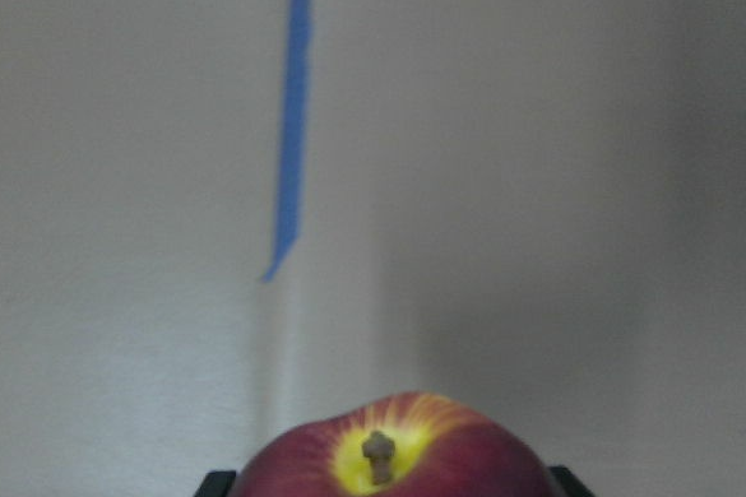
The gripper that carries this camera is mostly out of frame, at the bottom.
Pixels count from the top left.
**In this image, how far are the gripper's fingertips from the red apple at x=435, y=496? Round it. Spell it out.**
five centimetres

